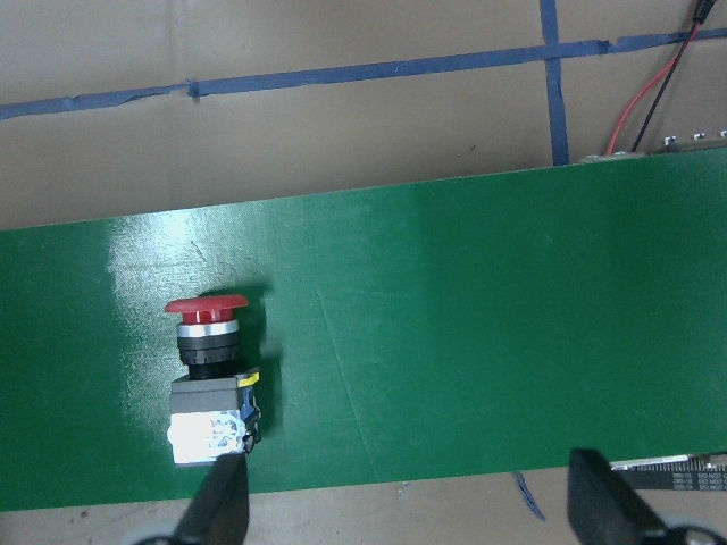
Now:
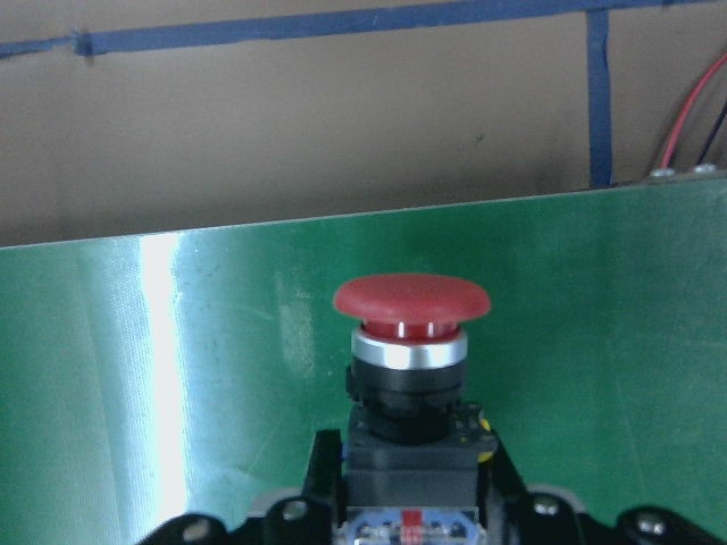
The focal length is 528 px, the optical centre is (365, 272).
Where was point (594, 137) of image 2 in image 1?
[555, 145]
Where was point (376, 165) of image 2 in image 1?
[398, 168]
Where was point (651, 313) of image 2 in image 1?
[588, 247]
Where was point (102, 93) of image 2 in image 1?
[205, 122]
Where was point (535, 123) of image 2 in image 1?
[512, 136]
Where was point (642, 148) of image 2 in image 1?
[590, 152]
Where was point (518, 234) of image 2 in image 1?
[495, 195]
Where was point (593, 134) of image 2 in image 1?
[554, 143]
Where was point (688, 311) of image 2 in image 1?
[613, 245]
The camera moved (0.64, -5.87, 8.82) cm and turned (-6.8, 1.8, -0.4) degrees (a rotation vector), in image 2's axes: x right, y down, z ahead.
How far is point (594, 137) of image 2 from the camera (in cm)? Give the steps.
Same point in image 1: (555, 145)
Lens distortion: small
With the camera's turn undone = (555, 145) rotated by (6.8, -1.8, 0.4) degrees = (544, 80)
Disparity in y = 80 - 137 = -57 px
Pixels from centre = 80 - 272 = -192 px
Depth = (focal length * move down - pixels from centre * move ahead) / disparity = (528 * (-5.87) - (-192) * 8.82) / (-57) = (-3099.36 - (-1693.44)) / (-57) = -1405.92 / (-57) = 24.7 cm
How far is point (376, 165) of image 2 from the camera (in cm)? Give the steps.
Same point in image 1: (398, 168)
Lens distortion: small
With the camera's turn undone = (398, 168) rotated by (6.8, -1.8, 0.4) degrees = (383, 101)
Disparity in y = 101 - 165 = -64 px
Pixels from centre = 101 - 272 = -171 px
Depth = (focal length * move down - pixels from centre * move ahead) / disparity = (528 * (-5.87) - (-171) * 8.82) / (-64) = (-3099.36 - (-1508.22)) / (-64) = -1591.14 / (-64) = 24.9 cm
